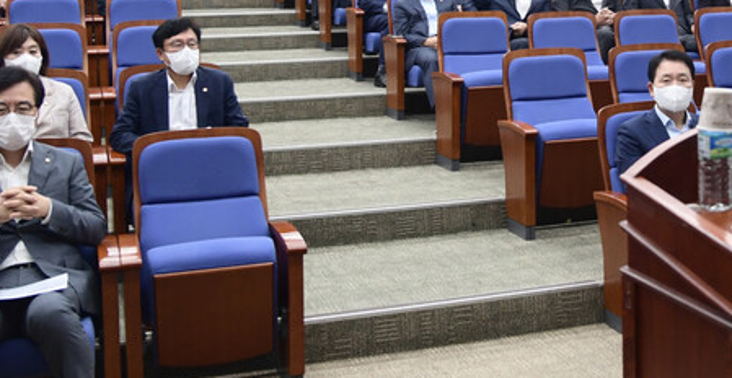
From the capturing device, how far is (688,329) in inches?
53.5

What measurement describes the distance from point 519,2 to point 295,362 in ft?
12.0

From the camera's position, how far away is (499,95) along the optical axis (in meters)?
4.87

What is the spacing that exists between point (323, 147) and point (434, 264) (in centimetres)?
122

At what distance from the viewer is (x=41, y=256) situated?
9.51 feet

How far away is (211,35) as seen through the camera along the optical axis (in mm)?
7116

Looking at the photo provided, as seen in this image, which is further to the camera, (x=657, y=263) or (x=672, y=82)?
(x=672, y=82)

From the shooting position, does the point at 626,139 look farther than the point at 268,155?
No

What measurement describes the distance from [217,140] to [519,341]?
43.2 inches

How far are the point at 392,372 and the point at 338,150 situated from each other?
6.05 feet

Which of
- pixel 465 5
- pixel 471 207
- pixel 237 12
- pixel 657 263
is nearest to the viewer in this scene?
pixel 657 263

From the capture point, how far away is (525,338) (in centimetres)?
343

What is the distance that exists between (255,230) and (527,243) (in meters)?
1.25

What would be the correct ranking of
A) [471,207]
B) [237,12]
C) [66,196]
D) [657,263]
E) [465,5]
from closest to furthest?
1. [657,263]
2. [66,196]
3. [471,207]
4. [465,5]
5. [237,12]

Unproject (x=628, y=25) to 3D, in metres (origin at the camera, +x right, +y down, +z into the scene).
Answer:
(1.27, -0.79, 5.21)

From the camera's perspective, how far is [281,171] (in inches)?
190

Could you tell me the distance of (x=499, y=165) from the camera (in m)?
4.98

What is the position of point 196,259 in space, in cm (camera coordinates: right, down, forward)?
(-44, 19, 300)

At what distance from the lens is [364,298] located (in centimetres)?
347

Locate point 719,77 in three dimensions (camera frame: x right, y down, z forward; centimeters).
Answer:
(147, -46, 446)

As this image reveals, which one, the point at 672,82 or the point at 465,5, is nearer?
the point at 672,82

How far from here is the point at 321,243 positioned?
4093 mm

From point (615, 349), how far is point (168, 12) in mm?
3277
